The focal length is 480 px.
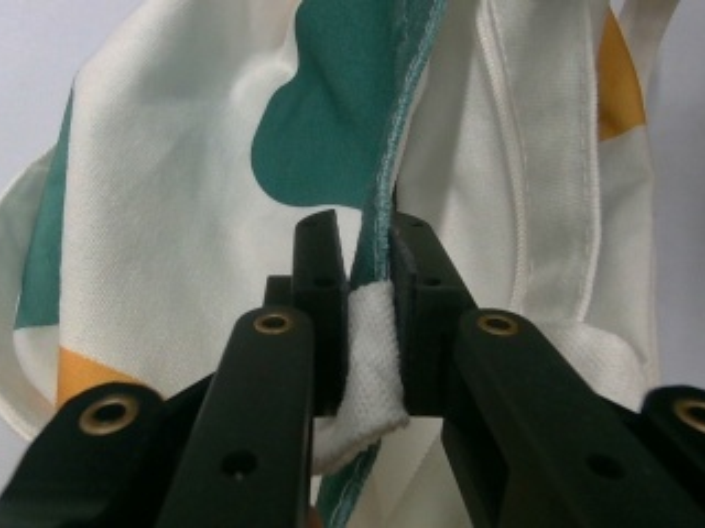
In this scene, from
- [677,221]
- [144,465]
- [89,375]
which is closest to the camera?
[144,465]

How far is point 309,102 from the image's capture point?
8.40 inches

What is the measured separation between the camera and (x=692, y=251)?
229 mm

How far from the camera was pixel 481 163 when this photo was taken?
0.154 metres

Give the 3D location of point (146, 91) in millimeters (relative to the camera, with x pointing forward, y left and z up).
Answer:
(163, 72, 61)

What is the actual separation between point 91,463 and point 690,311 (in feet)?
0.797

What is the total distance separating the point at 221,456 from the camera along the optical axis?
5.2 centimetres

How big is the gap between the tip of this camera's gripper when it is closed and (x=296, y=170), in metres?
0.110

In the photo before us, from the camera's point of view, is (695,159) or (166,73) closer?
(166,73)

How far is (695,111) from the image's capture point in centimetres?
26.2

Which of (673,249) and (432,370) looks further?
(673,249)

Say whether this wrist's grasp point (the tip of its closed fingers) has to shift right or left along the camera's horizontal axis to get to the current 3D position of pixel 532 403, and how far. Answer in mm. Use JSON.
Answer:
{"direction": "right", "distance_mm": 23}

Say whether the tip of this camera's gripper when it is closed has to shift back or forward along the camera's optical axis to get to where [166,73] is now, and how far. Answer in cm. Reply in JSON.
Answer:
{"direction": "forward", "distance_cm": 6.3}

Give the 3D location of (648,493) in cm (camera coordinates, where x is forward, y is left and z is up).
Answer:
(4.9, -2.9, -2.3)

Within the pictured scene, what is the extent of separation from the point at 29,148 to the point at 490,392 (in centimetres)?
25.4

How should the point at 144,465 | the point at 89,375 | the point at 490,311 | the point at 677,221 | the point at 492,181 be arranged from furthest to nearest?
the point at 677,221, the point at 492,181, the point at 89,375, the point at 490,311, the point at 144,465

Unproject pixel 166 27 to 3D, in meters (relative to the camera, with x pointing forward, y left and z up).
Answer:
(0.169, 0.068, 0.086)

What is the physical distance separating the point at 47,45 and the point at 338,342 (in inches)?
10.78

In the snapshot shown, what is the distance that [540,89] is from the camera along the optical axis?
0.145m

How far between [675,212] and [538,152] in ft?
0.442

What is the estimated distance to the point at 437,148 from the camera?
16.0 cm

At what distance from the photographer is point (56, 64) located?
0.249 metres

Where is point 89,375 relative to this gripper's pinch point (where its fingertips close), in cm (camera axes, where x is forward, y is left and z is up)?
(0.4, 6.2, -3.1)

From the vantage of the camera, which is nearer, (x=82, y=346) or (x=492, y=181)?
(x=82, y=346)

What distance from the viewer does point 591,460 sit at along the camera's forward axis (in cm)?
5.4

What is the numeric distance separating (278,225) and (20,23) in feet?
0.667

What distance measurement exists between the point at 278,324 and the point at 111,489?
3.5 centimetres
